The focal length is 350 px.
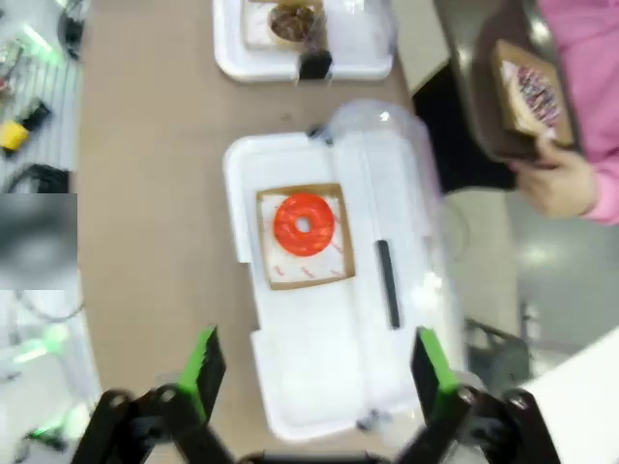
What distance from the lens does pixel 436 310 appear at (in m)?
0.56

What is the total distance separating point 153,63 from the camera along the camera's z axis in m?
0.49

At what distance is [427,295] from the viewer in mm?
560

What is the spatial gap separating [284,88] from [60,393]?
70.1 cm

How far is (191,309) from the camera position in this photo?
1.584ft

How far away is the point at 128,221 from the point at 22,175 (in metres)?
0.35

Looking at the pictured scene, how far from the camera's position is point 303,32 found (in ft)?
1.71

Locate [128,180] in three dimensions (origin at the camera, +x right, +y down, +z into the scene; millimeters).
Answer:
(-275, -90, 477)

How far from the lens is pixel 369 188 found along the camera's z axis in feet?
1.80

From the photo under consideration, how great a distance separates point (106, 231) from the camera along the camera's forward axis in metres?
0.46

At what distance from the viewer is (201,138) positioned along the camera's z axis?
505 mm

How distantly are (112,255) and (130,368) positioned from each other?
0.17 metres

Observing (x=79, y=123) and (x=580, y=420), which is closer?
(x=79, y=123)

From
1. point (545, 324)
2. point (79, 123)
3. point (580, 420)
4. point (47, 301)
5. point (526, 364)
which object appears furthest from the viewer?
point (545, 324)

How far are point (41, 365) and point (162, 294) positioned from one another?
0.32m

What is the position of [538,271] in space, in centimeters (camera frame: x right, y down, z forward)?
(134.5, 18.7, 175.9)

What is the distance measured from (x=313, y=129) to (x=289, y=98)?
0.312 feet

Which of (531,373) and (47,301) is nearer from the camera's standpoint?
(47,301)

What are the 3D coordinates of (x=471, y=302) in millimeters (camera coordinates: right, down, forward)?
(810, 315, 1615)

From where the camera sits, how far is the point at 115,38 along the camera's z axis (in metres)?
0.48

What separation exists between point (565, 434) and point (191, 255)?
1.00 meters

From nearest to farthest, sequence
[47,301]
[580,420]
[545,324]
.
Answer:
[47,301] → [580,420] → [545,324]
